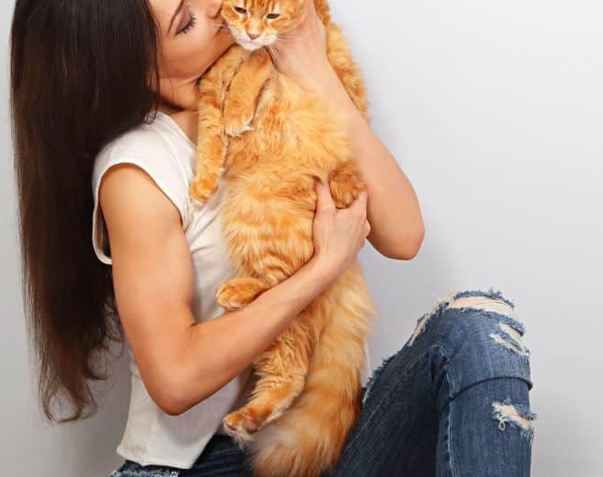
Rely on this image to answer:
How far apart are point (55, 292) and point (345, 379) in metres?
0.44

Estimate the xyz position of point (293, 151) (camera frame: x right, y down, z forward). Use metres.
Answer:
(-0.01, -0.12, 1.68)

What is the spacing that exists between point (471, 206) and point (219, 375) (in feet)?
2.05

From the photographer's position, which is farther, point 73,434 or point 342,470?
point 73,434

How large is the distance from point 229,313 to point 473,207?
0.57 meters

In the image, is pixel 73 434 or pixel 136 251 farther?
pixel 73 434

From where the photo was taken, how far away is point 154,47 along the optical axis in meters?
1.61

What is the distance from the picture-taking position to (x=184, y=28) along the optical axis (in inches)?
64.5

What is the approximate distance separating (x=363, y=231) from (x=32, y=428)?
79 cm

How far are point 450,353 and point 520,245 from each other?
18.9 inches

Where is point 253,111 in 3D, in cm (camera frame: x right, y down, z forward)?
(-7, -18, 167)

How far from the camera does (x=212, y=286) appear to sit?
1723 mm

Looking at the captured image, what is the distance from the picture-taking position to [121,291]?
1.59 metres

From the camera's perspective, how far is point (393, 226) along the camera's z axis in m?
1.75

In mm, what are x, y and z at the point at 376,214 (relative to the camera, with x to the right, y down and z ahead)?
(109, -34, 1740)

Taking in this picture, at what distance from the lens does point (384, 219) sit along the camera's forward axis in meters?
1.75

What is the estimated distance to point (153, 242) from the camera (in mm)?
1589

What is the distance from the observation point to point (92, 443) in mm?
2111

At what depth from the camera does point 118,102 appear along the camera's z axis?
163cm

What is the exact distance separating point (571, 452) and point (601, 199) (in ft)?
1.48

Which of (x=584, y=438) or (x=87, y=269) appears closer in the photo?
(x=87, y=269)
